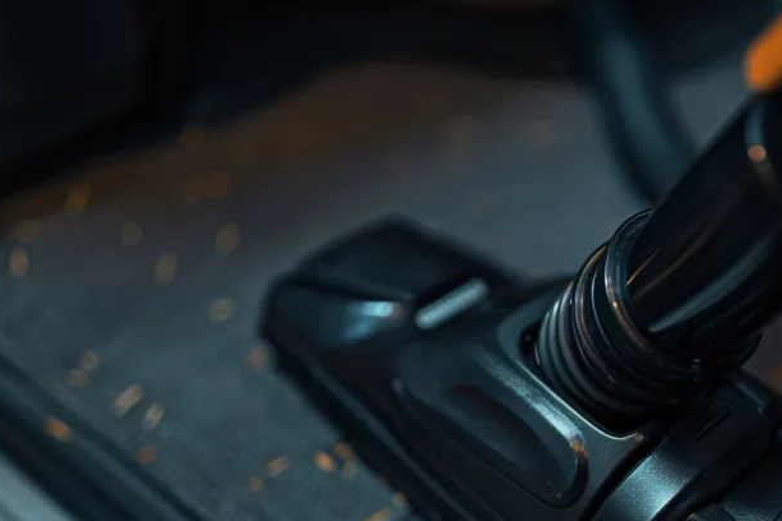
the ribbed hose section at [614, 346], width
Approximately 0.051 m.

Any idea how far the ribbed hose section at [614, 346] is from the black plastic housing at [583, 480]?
Roughly 0.056 m in a straight line.

